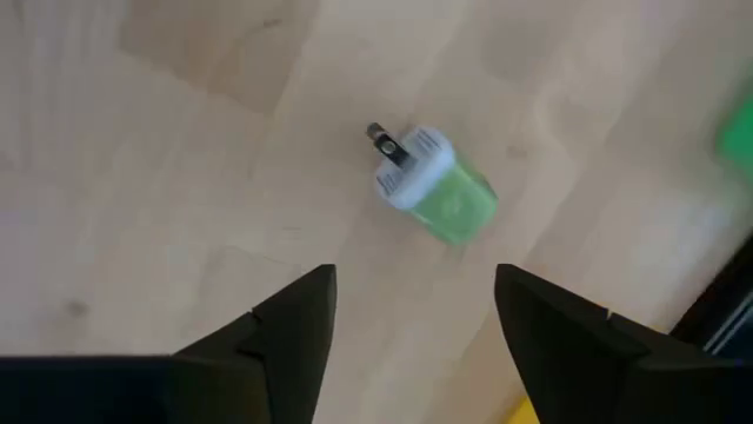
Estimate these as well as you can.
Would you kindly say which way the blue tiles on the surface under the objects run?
It's pale wood, not blue tiles.
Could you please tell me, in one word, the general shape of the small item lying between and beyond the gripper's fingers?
Boxy
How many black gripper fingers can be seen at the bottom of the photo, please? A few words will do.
Two gripper fingers
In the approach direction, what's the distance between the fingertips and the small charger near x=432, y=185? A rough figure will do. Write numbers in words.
Three centimetres
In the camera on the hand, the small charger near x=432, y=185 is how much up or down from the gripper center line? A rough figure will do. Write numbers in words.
Up two centimetres
